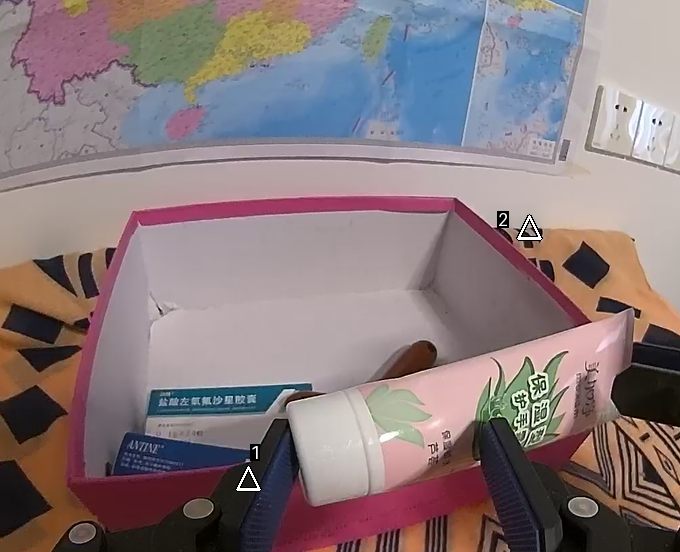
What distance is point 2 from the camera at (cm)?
Looks like 46.0 centimetres.
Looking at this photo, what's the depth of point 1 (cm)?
It's about 8.5 centimetres away.
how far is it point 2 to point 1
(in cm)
46.1 centimetres
